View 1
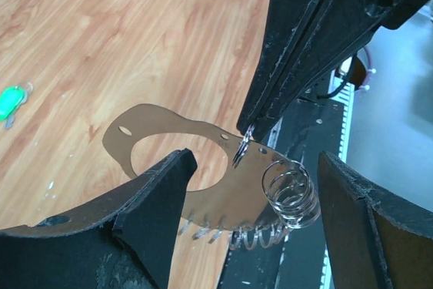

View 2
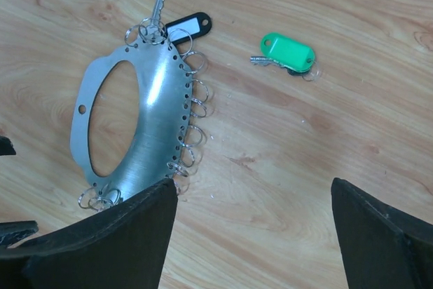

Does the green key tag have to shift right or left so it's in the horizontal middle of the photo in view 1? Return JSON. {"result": "right"}
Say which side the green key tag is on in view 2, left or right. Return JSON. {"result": "right"}
